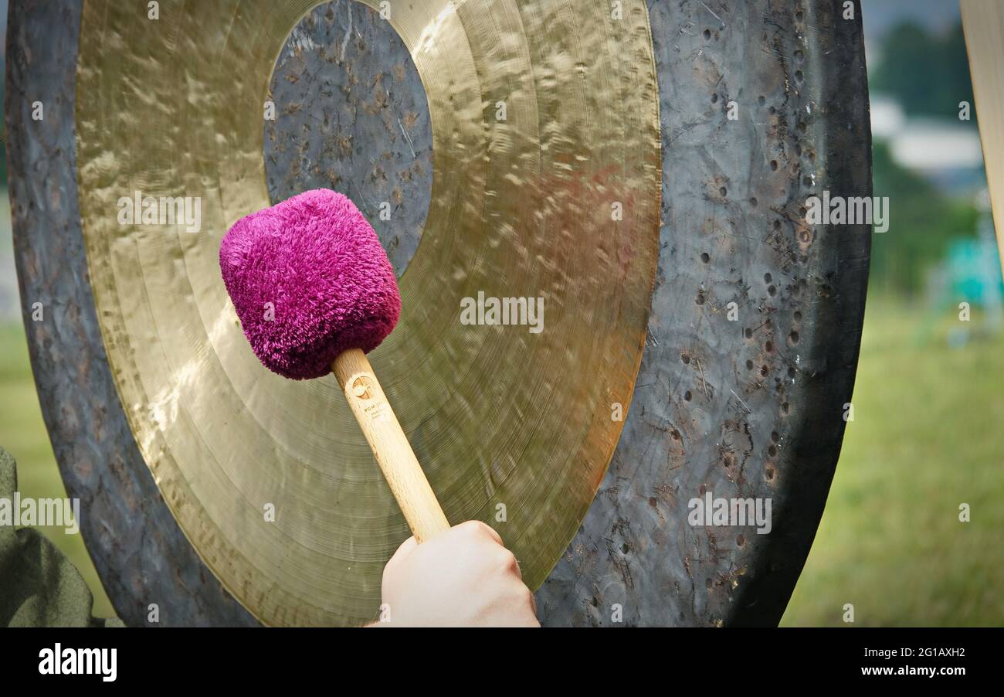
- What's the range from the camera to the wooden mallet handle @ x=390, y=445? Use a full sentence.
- The z-distance from the camera to the wooden mallet handle @ x=390, y=445 is 850 millimetres.
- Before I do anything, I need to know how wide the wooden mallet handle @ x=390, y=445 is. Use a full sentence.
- The breadth of the wooden mallet handle @ x=390, y=445 is about 20 millimetres.
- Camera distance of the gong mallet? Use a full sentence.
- Judging by eye, the gong mallet is 858 millimetres from the camera.
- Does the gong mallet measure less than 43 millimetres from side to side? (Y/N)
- N.
